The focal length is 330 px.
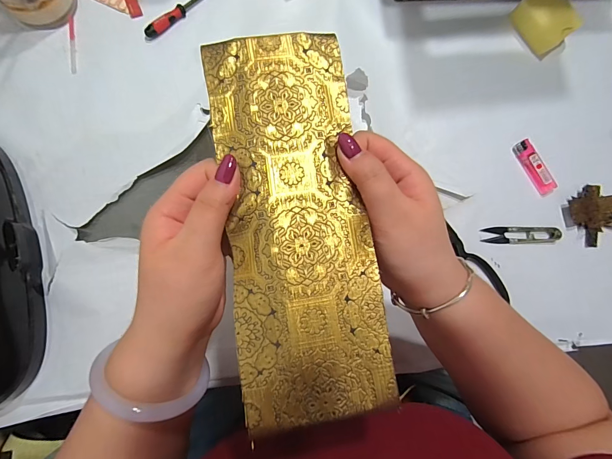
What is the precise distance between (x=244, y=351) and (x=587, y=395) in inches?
12.00

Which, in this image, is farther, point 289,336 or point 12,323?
point 12,323

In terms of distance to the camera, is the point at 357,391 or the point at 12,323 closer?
the point at 357,391

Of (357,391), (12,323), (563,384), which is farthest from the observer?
(12,323)

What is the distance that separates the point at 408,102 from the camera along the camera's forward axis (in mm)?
442

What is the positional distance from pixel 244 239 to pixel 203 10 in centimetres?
38.3

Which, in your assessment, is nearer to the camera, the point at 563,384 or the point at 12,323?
the point at 563,384

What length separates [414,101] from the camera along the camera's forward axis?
17.46 inches

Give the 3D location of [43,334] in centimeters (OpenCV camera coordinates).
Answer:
(-29.2, 11.6, 36.3)

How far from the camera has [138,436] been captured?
232 millimetres

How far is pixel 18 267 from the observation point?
1.123 ft

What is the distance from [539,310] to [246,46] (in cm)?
45.1

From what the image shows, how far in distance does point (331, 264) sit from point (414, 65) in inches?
14.52

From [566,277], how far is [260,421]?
44.0cm

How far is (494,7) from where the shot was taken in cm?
45.9

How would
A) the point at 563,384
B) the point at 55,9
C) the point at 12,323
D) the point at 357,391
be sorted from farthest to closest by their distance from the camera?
the point at 55,9
the point at 12,323
the point at 563,384
the point at 357,391

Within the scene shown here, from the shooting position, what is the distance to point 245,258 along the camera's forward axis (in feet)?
0.68

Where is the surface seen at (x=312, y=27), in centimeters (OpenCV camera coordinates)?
(0.9, -27.4, 44.2)

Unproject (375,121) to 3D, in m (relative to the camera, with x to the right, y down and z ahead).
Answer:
(0.090, -0.141, 0.425)

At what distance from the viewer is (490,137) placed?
442mm

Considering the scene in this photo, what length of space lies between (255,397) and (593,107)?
58.0 centimetres

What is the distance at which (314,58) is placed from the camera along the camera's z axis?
22.4 centimetres

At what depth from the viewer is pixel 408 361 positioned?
0.39 meters
